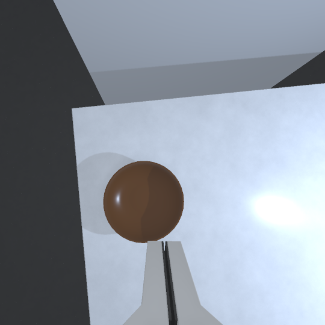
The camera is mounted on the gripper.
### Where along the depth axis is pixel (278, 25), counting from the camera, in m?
That's 0.601 m.

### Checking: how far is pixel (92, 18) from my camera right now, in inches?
Close to 17.6 in.

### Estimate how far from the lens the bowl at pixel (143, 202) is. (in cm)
Somewhere near 39.0 cm.

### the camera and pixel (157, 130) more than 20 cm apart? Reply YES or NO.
YES

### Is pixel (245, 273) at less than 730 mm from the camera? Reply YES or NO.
YES

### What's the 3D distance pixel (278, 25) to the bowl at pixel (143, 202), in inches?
I get 29.5 in.

